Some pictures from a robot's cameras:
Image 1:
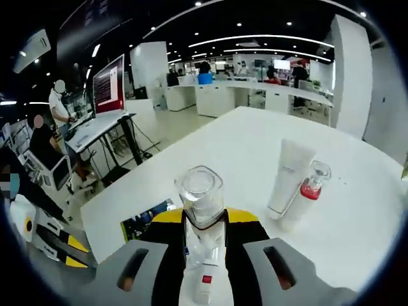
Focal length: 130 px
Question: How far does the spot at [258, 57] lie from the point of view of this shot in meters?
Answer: 4.24 m

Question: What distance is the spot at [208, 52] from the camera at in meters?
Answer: 4.79 m

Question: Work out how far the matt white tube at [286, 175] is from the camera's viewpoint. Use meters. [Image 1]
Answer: 0.19 m

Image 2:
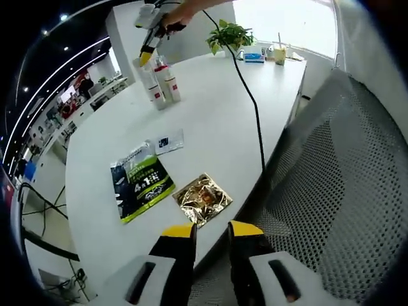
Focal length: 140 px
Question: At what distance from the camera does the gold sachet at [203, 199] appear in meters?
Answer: 0.18 m

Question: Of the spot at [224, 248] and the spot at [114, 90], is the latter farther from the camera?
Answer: yes

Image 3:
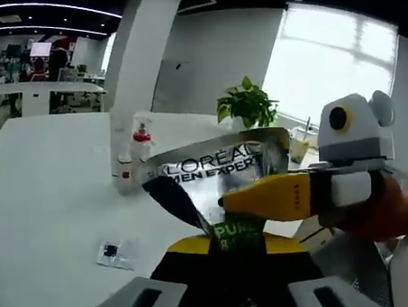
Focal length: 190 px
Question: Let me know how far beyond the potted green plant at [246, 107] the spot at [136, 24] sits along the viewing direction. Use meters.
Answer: 1.07 m

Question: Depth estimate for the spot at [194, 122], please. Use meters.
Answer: 1.36 m

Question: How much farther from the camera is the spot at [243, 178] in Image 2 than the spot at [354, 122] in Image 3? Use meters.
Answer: 0.07 m

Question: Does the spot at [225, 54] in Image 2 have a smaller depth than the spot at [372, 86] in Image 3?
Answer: yes

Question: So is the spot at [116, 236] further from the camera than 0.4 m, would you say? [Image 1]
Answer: no

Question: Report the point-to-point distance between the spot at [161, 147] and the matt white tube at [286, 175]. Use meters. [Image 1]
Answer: 2.07 m

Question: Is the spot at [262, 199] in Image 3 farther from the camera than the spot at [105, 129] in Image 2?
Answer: no

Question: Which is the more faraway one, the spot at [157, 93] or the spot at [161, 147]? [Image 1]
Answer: the spot at [157, 93]

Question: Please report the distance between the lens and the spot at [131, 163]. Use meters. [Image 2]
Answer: 0.25 m

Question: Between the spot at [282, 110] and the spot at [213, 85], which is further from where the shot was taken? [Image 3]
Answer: the spot at [213, 85]

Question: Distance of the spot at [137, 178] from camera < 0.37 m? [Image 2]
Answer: yes

